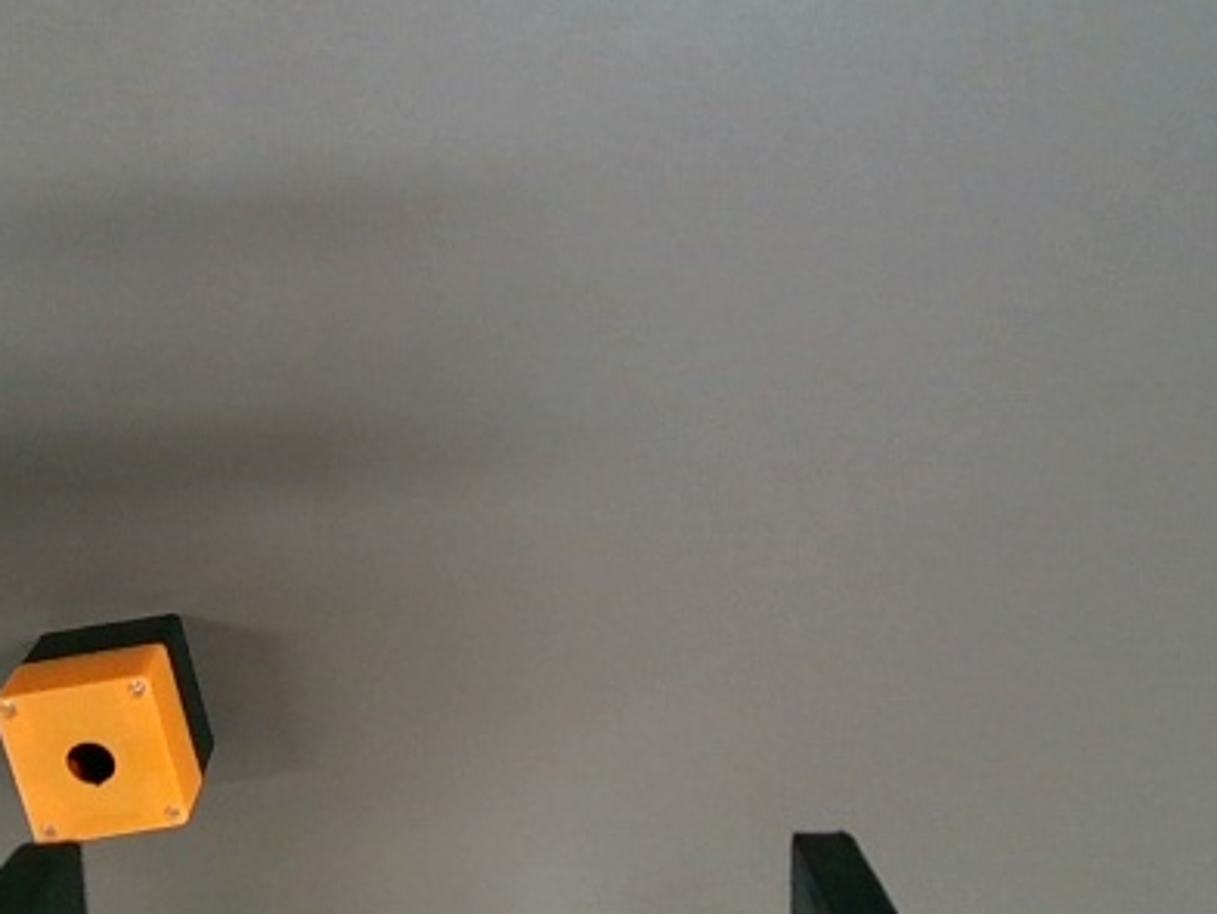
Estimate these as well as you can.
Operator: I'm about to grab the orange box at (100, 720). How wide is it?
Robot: approx. 9.3 centimeters
